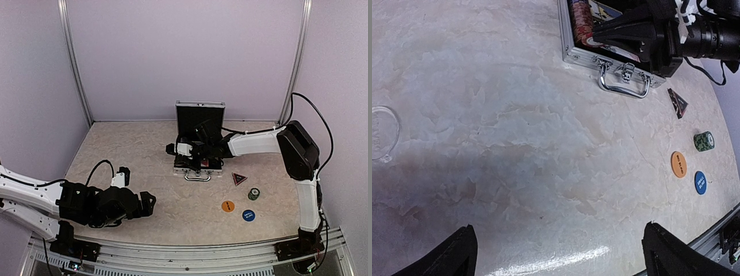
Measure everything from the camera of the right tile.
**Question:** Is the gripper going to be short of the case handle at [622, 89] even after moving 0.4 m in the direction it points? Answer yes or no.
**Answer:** no

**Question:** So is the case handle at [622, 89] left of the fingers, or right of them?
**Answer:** right

